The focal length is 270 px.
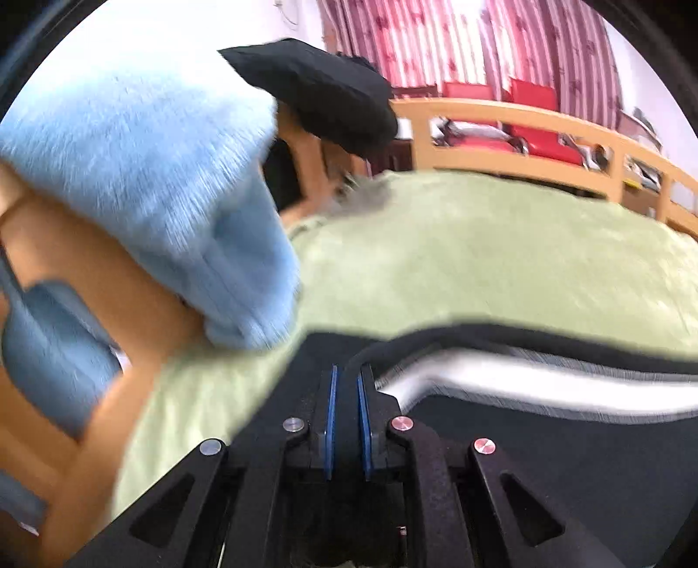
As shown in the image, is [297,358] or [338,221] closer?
[297,358]

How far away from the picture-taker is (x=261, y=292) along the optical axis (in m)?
0.336

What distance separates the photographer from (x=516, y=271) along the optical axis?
36.7cm

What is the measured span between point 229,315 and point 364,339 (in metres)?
0.172

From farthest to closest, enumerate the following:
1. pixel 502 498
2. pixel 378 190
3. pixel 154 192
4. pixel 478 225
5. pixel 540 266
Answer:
pixel 378 190 > pixel 478 225 > pixel 540 266 > pixel 154 192 > pixel 502 498

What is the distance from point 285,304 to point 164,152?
0.247m

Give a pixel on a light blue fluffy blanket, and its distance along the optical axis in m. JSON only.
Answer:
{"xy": [144, 175], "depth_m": 0.146}

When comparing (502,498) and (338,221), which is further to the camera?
(338,221)

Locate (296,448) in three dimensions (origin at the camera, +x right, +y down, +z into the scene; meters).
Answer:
(-0.014, 0.043, 0.071)

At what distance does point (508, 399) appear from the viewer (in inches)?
7.30

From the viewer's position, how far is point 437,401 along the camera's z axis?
0.196 metres

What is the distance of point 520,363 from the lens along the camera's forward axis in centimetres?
19.4

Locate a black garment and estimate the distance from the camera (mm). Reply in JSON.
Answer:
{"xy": [319, 92], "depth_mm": 351}

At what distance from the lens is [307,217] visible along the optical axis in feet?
1.944

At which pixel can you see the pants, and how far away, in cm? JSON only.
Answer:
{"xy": [545, 459], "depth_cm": 14.2}

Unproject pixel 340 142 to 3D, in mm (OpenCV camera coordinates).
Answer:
(-8, -334, 482)

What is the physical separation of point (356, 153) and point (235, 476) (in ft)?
1.877

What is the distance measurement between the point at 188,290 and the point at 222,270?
51 millimetres

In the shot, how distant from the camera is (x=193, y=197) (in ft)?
0.558

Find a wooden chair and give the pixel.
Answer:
[105,280]

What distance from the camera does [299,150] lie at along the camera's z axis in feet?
1.797
